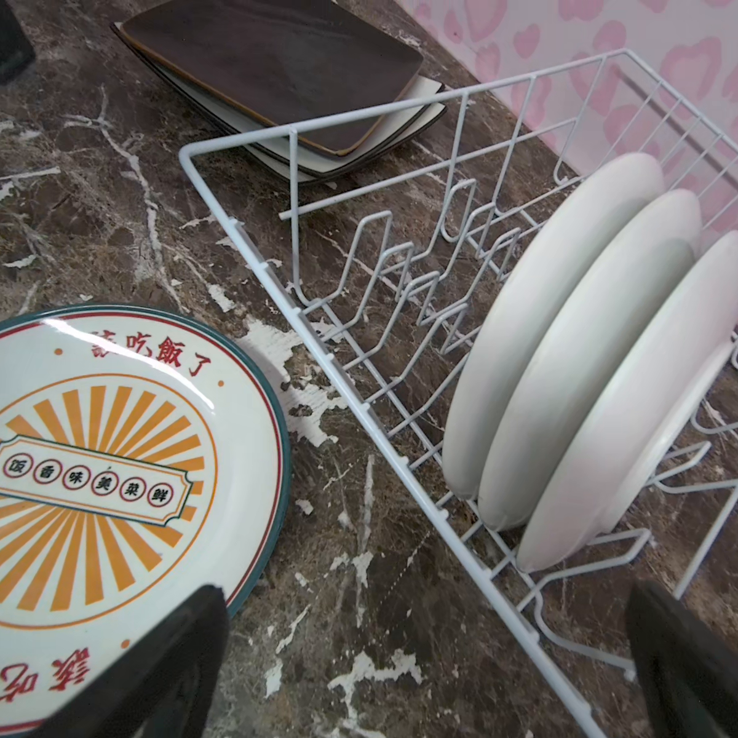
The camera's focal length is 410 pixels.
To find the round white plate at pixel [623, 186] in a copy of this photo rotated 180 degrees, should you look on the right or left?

Left.

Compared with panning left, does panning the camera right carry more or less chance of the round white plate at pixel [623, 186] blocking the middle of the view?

More.

